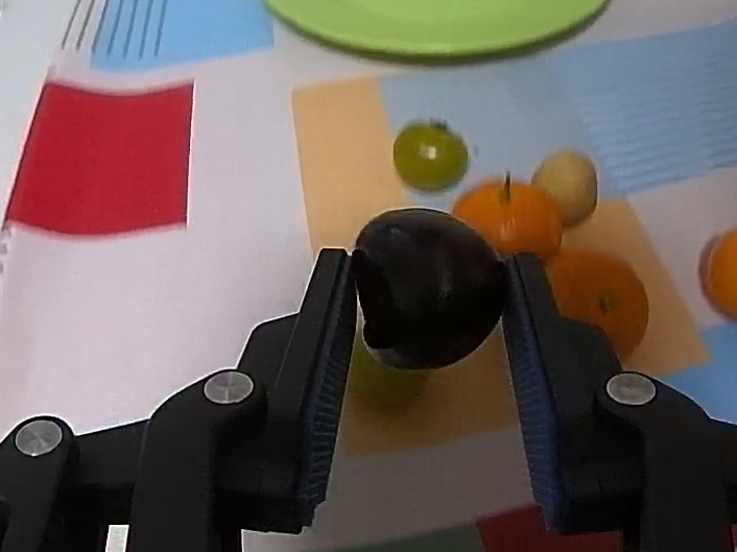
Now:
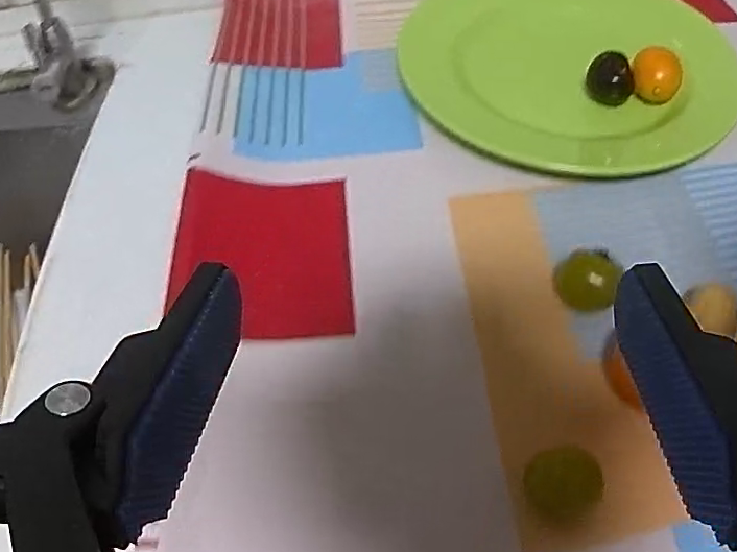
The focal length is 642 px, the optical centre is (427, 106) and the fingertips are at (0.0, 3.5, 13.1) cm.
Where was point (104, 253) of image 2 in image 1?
out of view
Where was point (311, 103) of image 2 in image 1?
[171, 17]
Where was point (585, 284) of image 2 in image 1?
[419, 157]
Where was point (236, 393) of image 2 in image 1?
[66, 290]
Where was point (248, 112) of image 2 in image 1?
[109, 29]
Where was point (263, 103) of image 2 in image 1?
[124, 21]
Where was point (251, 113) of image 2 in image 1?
[111, 30]
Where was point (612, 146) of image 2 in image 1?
[469, 32]
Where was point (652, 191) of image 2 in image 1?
[511, 73]
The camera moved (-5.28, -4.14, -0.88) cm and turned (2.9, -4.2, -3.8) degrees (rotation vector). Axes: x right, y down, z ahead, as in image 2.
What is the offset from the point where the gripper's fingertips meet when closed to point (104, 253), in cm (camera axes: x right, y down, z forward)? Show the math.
In image 1: out of view, so can't triangulate
Depth ~ 28.9 cm
Right of the camera ~ -16.3 cm
Down from the camera ~ 7.4 cm
Offset = (right, down, depth) - fingertips = (-16.3, 7.4, 28.9) - (0.0, 3.5, 13.1) = (-16.3, 3.9, 15.8) cm
Between the fingers? no
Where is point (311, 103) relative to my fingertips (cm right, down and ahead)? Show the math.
In image 1: (171, 17)
Lens distortion: too large to triangulate
Depth ~ 37.8 cm
Right of the camera = (x - centre x) * depth / focal length = (311 - 427) * 37.8 / 642 = -6.8 cm
Down from the camera = (y - centre y) * depth / focal length = (103 - 106) * 37.8 / 642 = -0.2 cm
Offset = (right, down, depth) - fingertips = (-6.8, -0.2, 37.8) - (0.0, 3.5, 13.1) = (-6.8, -3.7, 24.7) cm
Between the fingers? no
